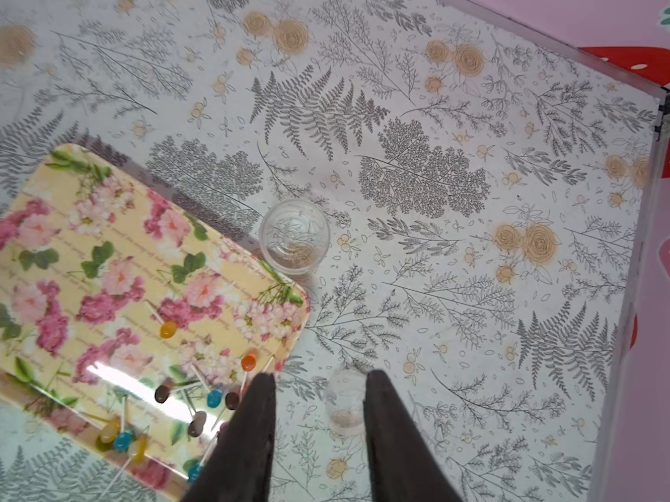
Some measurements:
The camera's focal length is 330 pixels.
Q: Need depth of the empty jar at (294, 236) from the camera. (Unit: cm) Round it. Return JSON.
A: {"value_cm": 37}
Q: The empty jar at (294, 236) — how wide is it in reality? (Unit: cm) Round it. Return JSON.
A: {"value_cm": 8}
